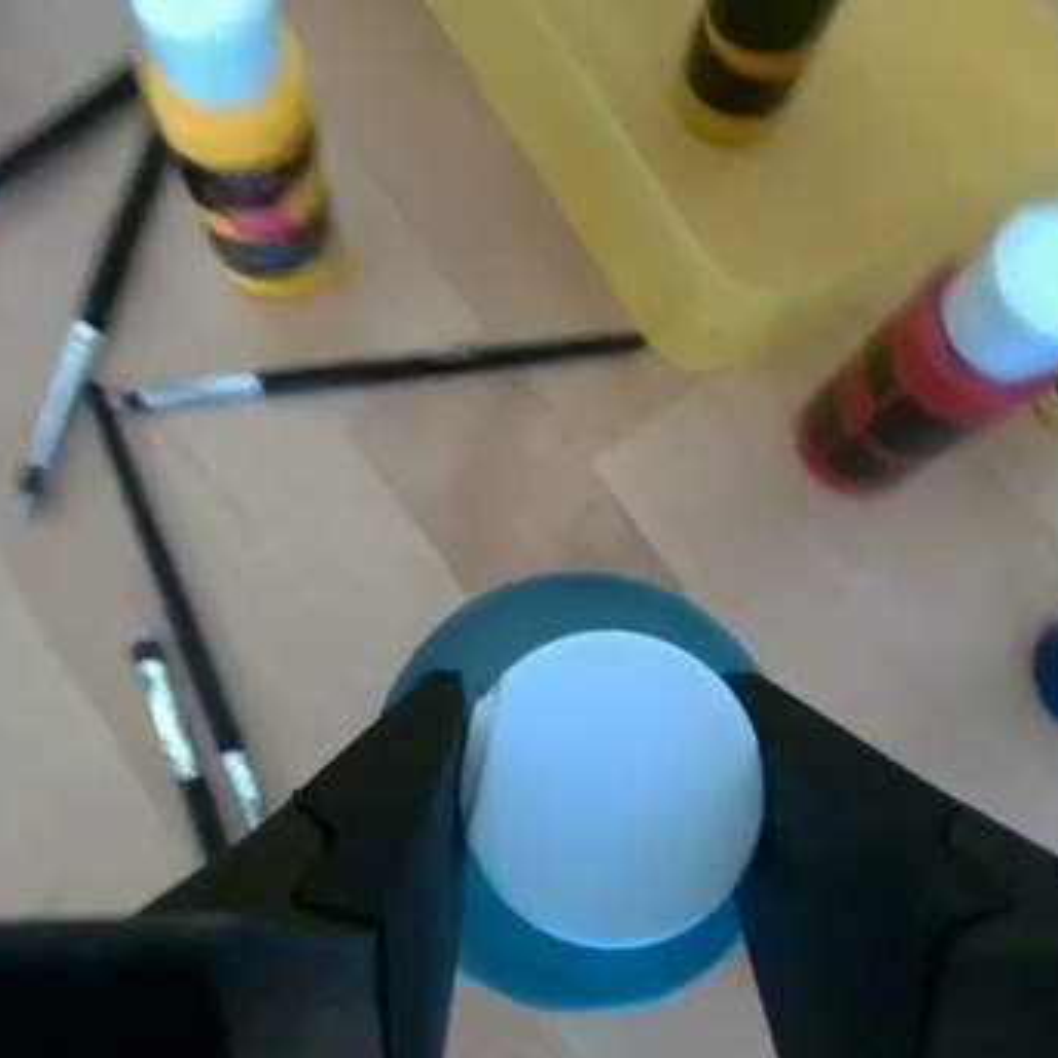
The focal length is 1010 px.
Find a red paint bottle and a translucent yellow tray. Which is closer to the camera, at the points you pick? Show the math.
Red paint bottle: pixel (1000, 319), depth ≈ 18.5 cm
Translucent yellow tray: pixel (763, 242), depth ≈ 28.8 cm
Depths: 18.5 < 28.8
Closer: red paint bottle
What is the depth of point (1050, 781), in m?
0.260
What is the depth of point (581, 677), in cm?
8.7
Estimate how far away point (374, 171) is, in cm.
28.5
